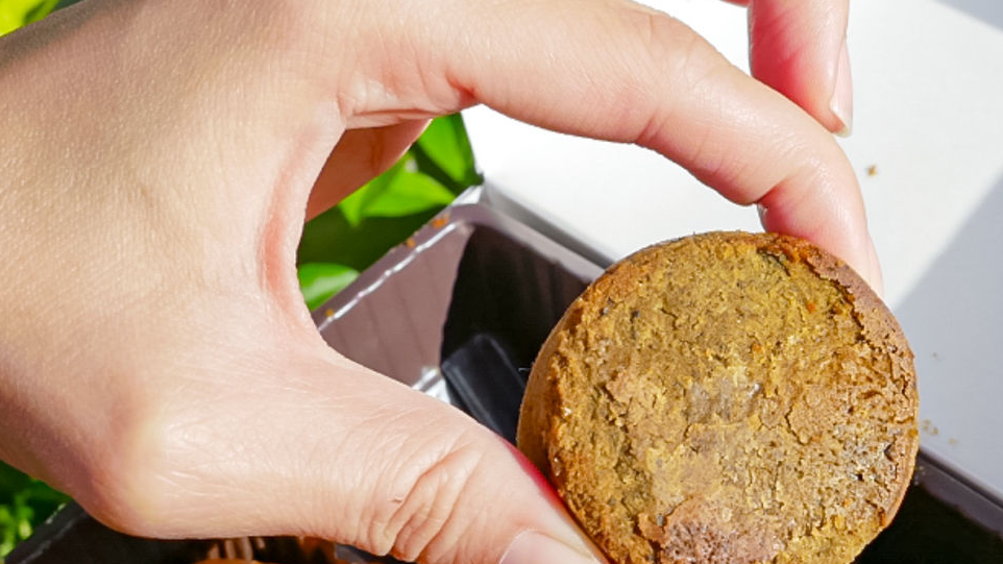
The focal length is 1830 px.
### What distance separates the round pastry located at x=726, y=420 from the camera?
~0.235 meters

